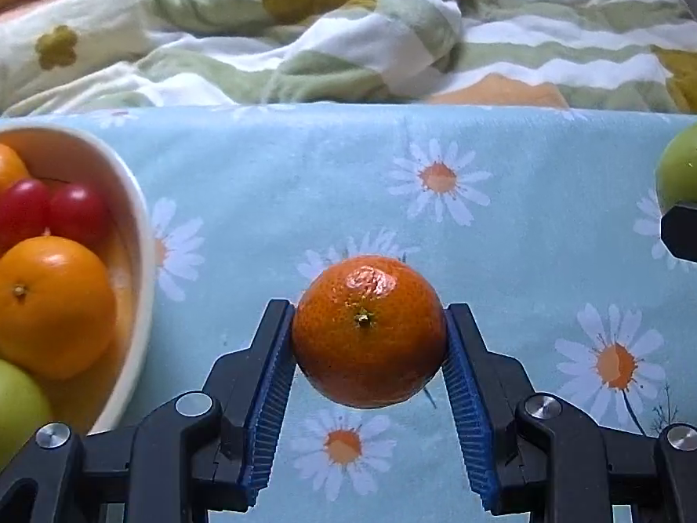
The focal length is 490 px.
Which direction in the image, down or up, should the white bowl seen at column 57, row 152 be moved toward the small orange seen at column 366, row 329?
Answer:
down
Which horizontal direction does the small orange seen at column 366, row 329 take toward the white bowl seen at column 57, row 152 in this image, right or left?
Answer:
left
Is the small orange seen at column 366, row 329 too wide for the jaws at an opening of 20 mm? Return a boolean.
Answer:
true
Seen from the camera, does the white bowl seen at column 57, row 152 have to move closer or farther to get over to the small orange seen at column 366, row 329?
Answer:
closer
